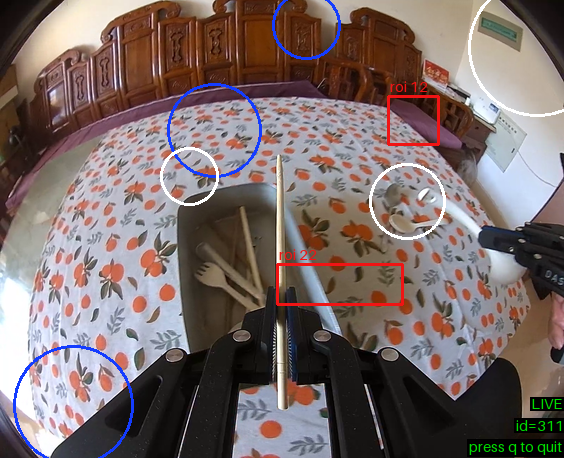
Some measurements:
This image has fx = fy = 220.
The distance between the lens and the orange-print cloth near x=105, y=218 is 28 cm.
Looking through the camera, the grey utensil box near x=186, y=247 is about 23 cm away.
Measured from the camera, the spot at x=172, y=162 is 36 cm away.
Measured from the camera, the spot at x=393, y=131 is 50 cm away.
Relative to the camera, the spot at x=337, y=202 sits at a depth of 32 cm.
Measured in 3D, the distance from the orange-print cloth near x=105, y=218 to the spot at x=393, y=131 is 71 cm.
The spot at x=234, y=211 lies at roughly 28 cm from the camera.
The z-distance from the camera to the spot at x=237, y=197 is 26 cm.
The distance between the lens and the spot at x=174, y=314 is 21 cm.
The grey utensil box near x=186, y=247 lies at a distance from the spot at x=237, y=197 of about 9 cm.
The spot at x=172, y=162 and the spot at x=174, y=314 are 29 cm apart.
